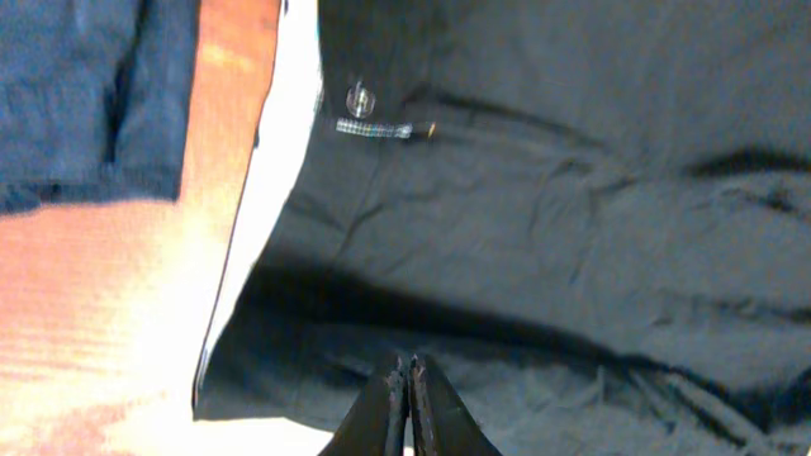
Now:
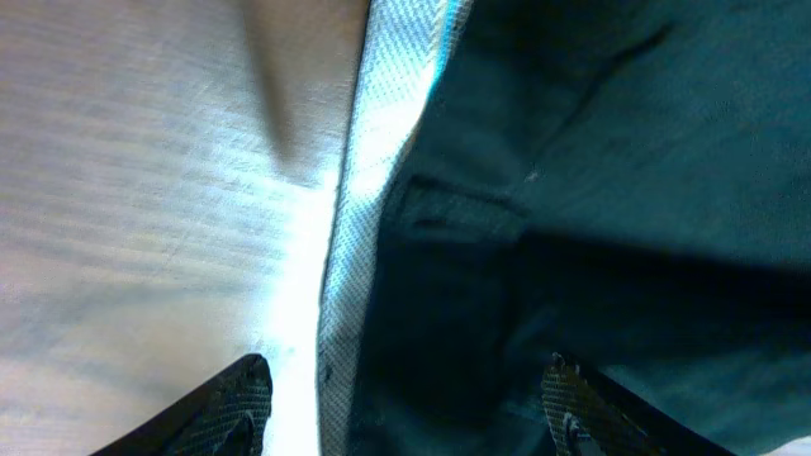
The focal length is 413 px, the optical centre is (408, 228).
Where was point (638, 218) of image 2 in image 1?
[454, 298]
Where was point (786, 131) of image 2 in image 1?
[512, 238]
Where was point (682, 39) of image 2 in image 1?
[433, 207]
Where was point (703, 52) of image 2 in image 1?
[446, 210]
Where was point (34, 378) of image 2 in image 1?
out of view
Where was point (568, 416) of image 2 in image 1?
on the gripper
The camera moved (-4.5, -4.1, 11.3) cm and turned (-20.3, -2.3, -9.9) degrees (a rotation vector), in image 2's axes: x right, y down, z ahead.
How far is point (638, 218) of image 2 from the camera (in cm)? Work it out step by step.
In image 1: (454, 298)
Lens distortion: small
Without the rotation = (454, 298) rotated by (20.3, 2.3, 9.9) degrees = (471, 159)
Disparity in x = 471 − 638 = -167 px
Pixels from centre = 471 − 408 = 63 px
Depth = (focal length × move right − pixels from centre × move ahead) / disparity = (413 × (-4.5) − 63 × 11.3) / (-167) = (-1858.5 − 711.9) / (-167) = -2570.4 / (-167) = 15.4 cm
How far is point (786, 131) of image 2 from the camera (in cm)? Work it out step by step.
In image 1: (512, 238)
Lens distortion: small
Without the rotation = (512, 238) rotated by (20.3, 2.3, 9.9) degrees = (545, 108)
Disparity in x = 545 − 786 = -241 px
Pixels from centre = 545 − 408 = 137 px
Depth = (focal length × move right − pixels from centre × move ahead) / disparity = (413 × (-4.5) − 137 × 11.3) / (-241) = (-1858.5 − 1548.1) / (-241) = -3406.6 / (-241) = 14.1 cm
